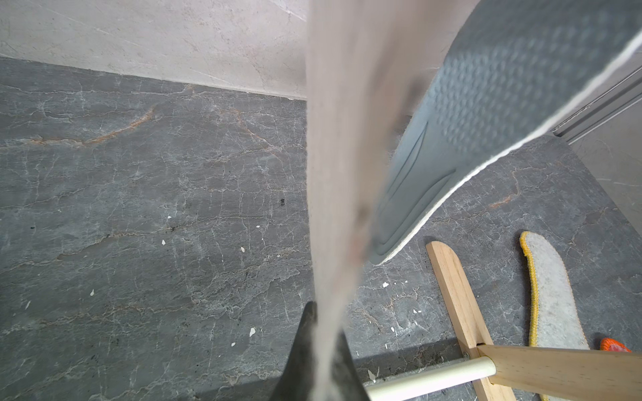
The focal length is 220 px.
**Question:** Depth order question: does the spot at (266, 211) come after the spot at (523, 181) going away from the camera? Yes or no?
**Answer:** No

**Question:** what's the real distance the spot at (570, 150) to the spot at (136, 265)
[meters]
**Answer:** Approx. 0.738 m

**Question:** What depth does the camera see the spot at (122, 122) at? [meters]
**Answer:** Approx. 0.265 m

